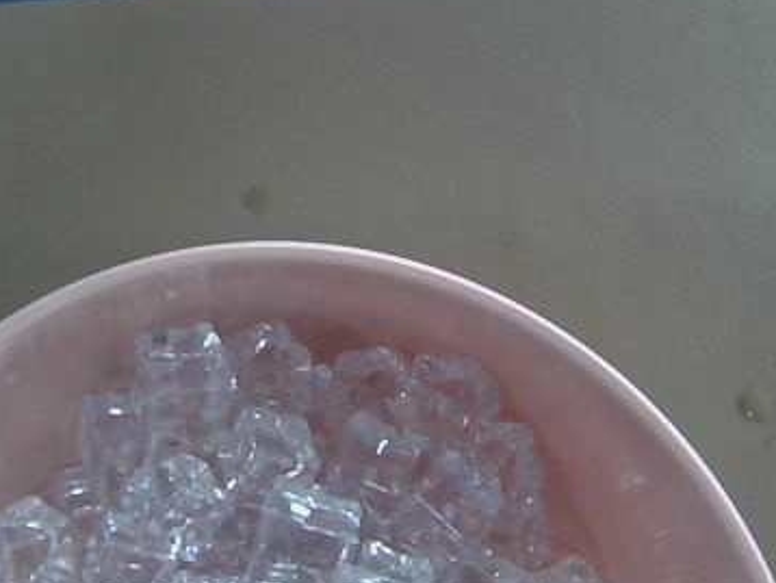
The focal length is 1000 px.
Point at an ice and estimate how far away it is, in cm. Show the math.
Location: (306, 532)
Edge pixels: (256, 538), (337, 565)
Apparent size = sqrt((337 - 256)^2 + (565 - 538)^2) = 85 px
Actual size ≈ 2.1 cm
Distance from the camera = focal length * actual size / apparent size = 1000 * 2.1 / 85 = 24.7 cm
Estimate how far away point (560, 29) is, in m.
0.299
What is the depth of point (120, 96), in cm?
30.7
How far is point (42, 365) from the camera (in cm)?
22.5
